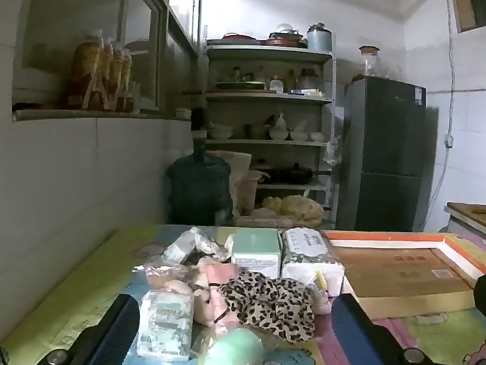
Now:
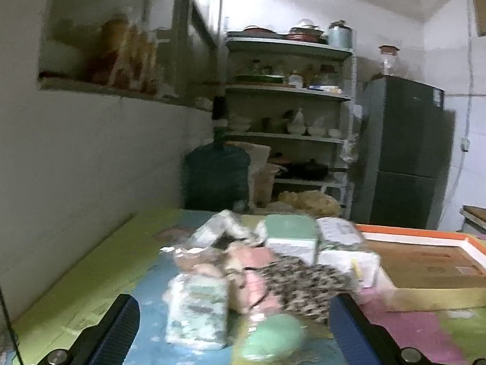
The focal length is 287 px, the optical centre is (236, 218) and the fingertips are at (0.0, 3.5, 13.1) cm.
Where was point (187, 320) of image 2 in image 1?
[154, 335]
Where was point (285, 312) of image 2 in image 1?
[244, 326]
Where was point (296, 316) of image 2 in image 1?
[254, 330]
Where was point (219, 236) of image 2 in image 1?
[188, 253]
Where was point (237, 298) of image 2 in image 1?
[203, 312]
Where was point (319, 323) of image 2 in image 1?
[277, 335]
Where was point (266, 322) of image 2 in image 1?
[226, 335]
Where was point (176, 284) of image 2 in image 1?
[145, 302]
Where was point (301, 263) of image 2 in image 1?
[261, 279]
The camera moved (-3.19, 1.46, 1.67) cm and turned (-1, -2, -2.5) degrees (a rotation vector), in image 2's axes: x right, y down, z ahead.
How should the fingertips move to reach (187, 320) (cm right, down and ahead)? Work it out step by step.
Same point in image 1: (154, 335)
Lens distortion: too large to triangulate
Depth ≈ 25.0 cm
Right of the camera ≈ -4.6 cm
Down from the camera ≈ 9.4 cm
Offset = (right, down, depth) - fingertips = (-4.6, 9.4, 25.0) - (0.0, 3.5, 13.1) = (-4.6, 5.9, 11.9) cm
Between the fingers? no
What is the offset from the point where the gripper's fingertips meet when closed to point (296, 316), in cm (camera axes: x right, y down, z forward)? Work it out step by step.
Same point in image 1: (254, 330)
Lens distortion: too large to triangulate
Depth ≈ 24.5 cm
Right of the camera ≈ 5.4 cm
Down from the camera ≈ 8.9 cm
Offset = (right, down, depth) - fingertips = (5.4, 8.9, 24.5) - (0.0, 3.5, 13.1) = (5.4, 5.4, 11.4) cm
Between the fingers? no
